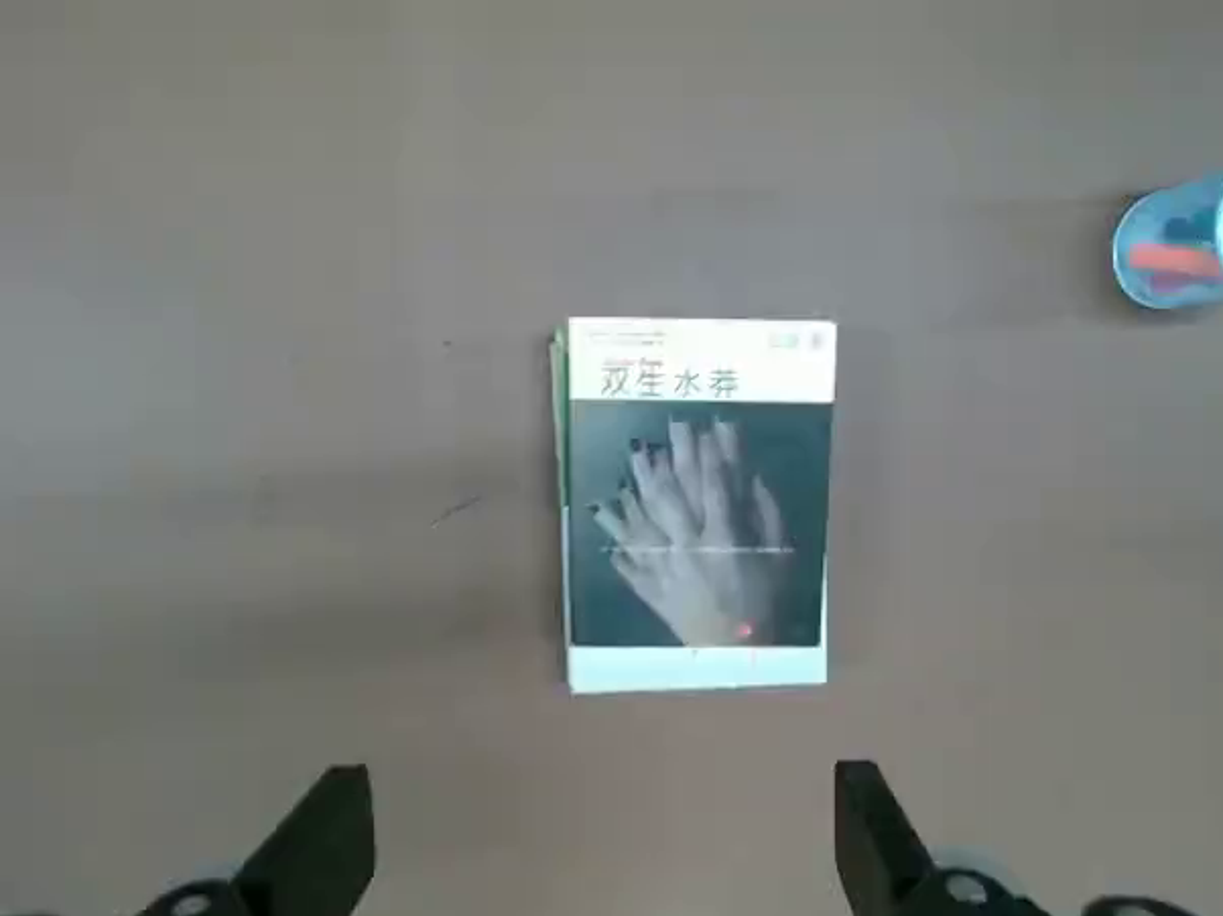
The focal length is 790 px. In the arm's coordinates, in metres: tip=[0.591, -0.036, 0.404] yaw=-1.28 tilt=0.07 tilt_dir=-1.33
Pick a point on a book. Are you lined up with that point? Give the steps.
Book: at (695, 508)
Spot straight below the gripper: (601, 511)
Gap right in the picture ≈ 0.060 m
Gap up in the picture ≈ 0.001 m
Picture right, in the arm's axes = (cos(yaw), sin(yaw)) = (cos(-1.28), sin(-1.28)) = (0.287, -0.958)
Picture up, in the arm's axes = (-sin(yaw), cos(yaw)) = (0.958, 0.287)
Move = gap right × picture right + gap up × picture up = 0.060 × (0.287, -0.958) + 0.001 × (0.958, 0.287) = (0.018, -0.057) m
Target = tip + move = (0.591, -0.036) + (0.018, -0.057) = (0.609, -0.093) m
Distance to move = √(0.018² + (-0.057)²) = 0.060 m
Lined up (within 0.02 m)? 0.060 ≥ 0.02, so no
